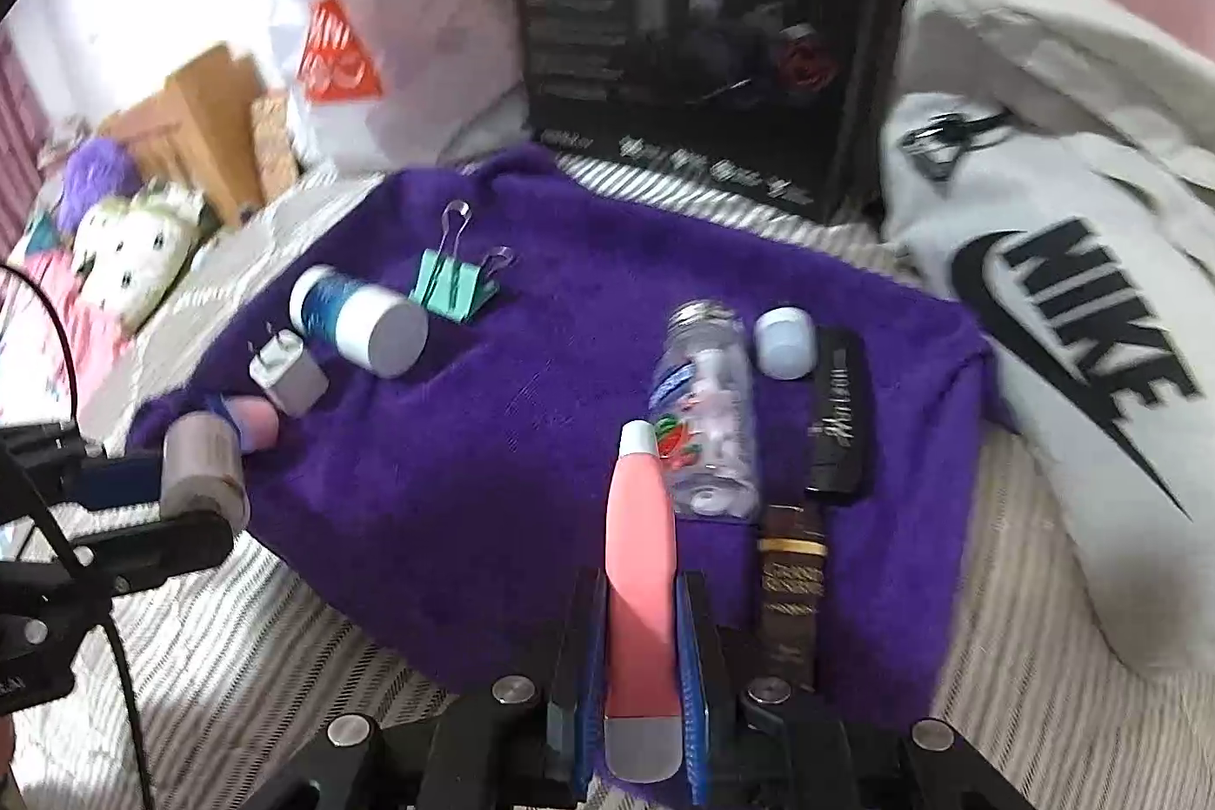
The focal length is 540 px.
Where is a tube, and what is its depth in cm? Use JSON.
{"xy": [357, 321], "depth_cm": 20.4}
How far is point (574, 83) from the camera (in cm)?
28.2
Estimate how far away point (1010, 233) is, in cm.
16.7
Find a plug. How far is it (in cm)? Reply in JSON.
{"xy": [287, 378], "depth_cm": 20.5}
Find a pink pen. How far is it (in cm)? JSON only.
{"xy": [641, 556], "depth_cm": 12.3}
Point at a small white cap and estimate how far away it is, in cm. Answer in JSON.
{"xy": [783, 343], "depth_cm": 20.5}
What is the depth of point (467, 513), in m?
0.193
